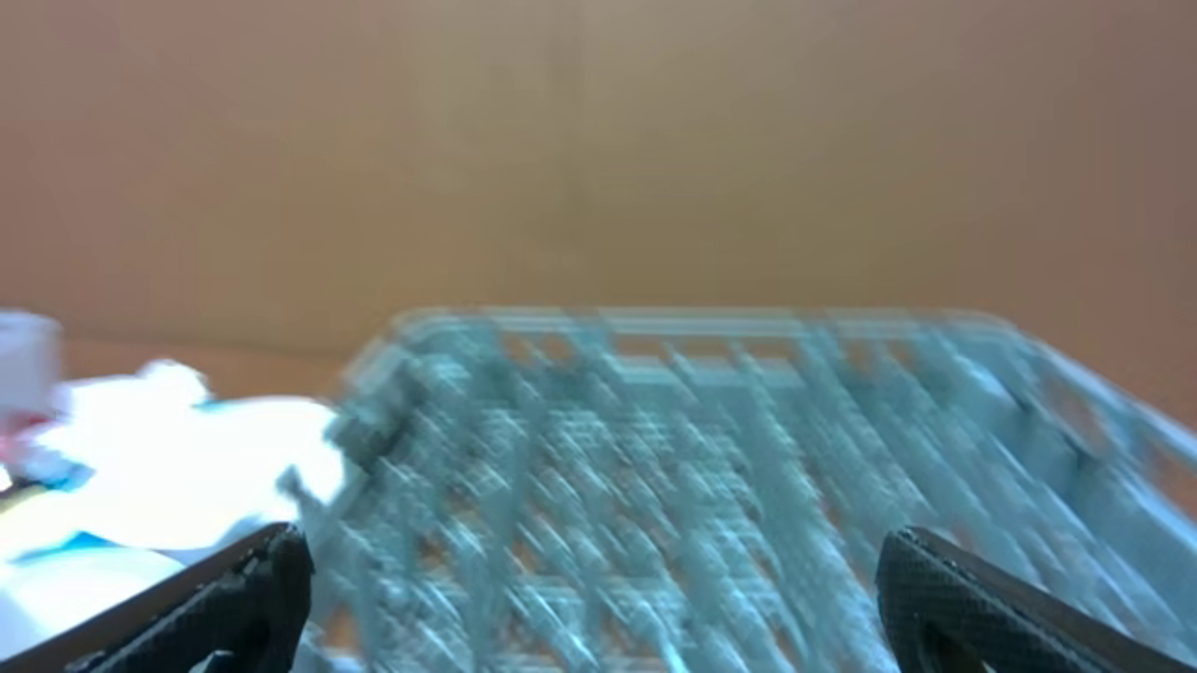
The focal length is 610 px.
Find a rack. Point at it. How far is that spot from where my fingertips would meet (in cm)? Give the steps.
Where the fingertips would meet: pixel (591, 556), depth ≈ 9.5 cm
Rack: pixel (728, 488), depth ≈ 43.7 cm
Forward = object depth - fingertip depth = 43.7 - 9.5 = 34.2 cm
Right of the fingertips ≈ 9.8 cm
Down from the fingertips ≈ 7.7 cm
Total distance = √(forward² + right² + down²) = √(34.2² + 9.8² + 7.7²) = 36.4 cm
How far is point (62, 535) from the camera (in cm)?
40.2
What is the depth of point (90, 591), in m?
0.349
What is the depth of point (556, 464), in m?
0.462
